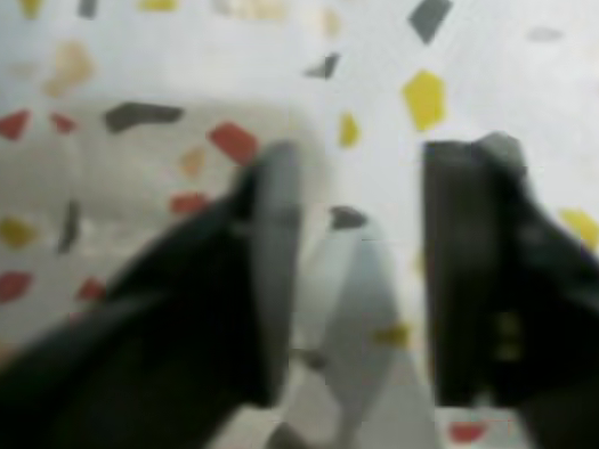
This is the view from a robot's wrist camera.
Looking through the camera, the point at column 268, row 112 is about 16 centimetres away.
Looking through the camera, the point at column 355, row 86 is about 15 centimetres away.
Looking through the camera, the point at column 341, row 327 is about 15 centimetres away.
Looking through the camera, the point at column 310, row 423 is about 15 centimetres away.
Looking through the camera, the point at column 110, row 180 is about 16 centimetres away.
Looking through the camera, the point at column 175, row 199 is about 16 centimetres away.
